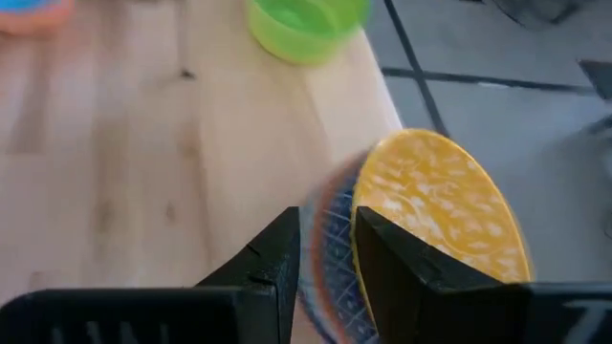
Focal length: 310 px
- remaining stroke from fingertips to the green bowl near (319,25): 25.5 centimetres
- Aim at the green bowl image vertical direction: up
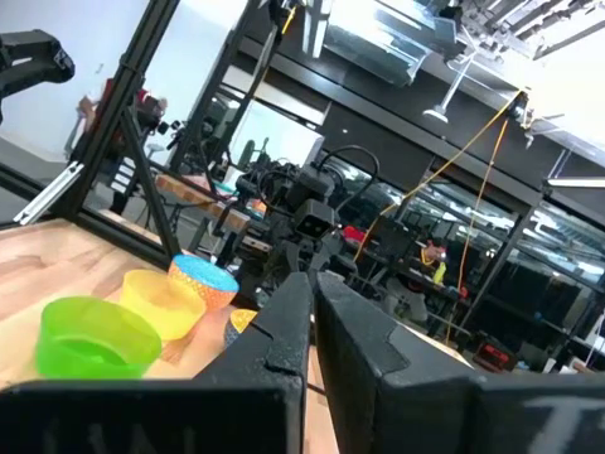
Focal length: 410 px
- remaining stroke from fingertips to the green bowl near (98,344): 27.3 centimetres
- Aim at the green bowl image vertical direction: down
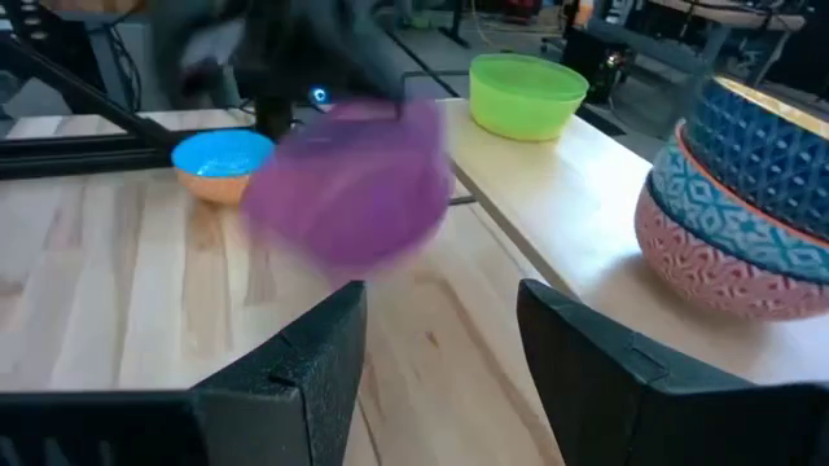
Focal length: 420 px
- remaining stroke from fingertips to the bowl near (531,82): 39.8 centimetres
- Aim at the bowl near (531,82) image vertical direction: up
